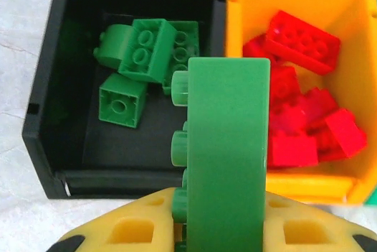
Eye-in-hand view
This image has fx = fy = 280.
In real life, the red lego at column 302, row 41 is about three inches long.
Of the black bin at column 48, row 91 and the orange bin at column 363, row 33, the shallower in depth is the black bin.
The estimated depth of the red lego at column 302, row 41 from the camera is ten inches.
